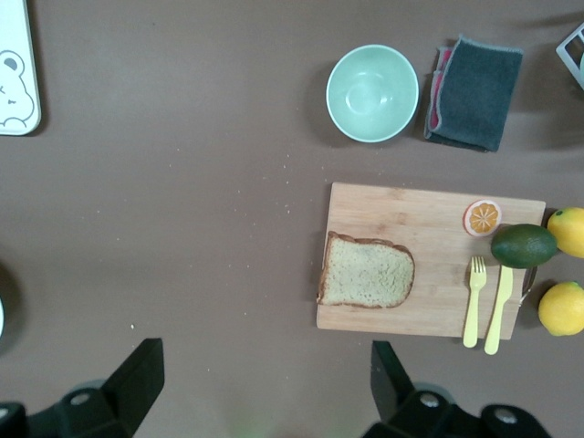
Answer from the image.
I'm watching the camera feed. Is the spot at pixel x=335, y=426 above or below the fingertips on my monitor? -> Below.
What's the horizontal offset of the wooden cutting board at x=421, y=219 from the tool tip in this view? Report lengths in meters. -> Right by 0.207 metres.
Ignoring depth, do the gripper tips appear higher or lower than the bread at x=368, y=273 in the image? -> Lower.
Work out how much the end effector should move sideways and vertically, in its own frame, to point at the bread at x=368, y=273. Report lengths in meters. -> Right by 0.126 metres / down by 0.063 metres.
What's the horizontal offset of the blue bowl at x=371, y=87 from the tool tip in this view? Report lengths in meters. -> Right by 0.121 metres.
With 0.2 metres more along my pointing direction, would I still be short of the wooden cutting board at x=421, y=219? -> Yes.
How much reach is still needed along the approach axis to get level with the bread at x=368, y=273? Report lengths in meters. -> About 0.366 metres.
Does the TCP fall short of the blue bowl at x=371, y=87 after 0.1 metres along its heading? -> Yes.
